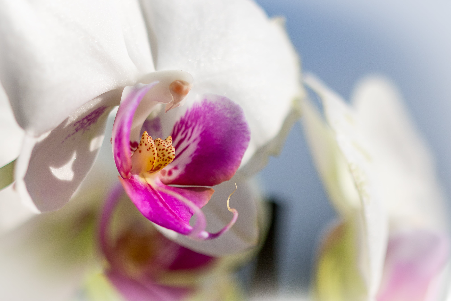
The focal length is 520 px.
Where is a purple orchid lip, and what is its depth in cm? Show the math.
Pixel: (180, 162)
Edges: (143, 214), (224, 97)
Size in pixels = √((224 - 143)² + (214 - 97)²) = 142 px
Real size ≈ 2.6 cm
Depth = focal length × real size / size in pixels = 520 × 2.6 / 142 = 9.5 cm
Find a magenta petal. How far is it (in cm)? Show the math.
Pixel: (126, 127)
Edges: (121, 175), (135, 85)
Size in pixels = √((135 - 121)² + (175 - 85)²) = 91 px
Real size ≈ 1.5 cm
Depth = focal length × real size / size in pixels = 520 × 1.5 / 91 = 8.6 cm
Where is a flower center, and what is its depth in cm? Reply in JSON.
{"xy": [152, 154], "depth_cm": 9.1}
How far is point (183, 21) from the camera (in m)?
0.104
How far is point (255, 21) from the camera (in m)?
0.115
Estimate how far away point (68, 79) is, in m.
0.085
